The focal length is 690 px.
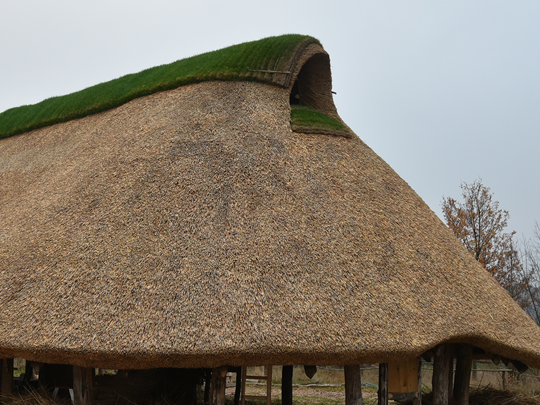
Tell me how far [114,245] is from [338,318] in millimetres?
3741

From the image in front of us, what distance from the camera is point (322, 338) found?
9.56 meters

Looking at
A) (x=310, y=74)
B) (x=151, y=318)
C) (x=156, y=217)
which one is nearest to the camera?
(x=151, y=318)

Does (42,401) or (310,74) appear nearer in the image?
(42,401)

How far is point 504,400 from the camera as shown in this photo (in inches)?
549

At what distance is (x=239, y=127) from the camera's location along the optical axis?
44.9 feet

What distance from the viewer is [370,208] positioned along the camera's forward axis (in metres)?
12.6

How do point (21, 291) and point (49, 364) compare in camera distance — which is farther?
point (49, 364)

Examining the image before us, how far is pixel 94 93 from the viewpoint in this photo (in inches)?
718

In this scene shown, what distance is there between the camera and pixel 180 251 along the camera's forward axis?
1061cm

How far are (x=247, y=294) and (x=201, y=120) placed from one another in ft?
17.1

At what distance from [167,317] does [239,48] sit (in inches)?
335

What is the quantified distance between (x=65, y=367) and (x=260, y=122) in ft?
20.4

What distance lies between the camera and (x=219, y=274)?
1013cm

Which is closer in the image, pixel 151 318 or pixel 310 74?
pixel 151 318

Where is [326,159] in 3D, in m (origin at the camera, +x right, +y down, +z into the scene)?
(1.05, -0.81, 13.52)

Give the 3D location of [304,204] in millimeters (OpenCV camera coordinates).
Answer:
(563, 40, 11868)

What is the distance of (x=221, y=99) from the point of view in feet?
49.0

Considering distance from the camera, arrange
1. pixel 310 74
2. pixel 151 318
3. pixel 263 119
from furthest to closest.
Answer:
pixel 310 74 → pixel 263 119 → pixel 151 318

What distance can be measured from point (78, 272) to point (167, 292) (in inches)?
64.9

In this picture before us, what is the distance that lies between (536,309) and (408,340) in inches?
997

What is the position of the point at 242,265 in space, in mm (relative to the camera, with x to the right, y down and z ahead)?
(-425, 941, 10350)

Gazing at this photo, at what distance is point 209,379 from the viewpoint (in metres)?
14.2
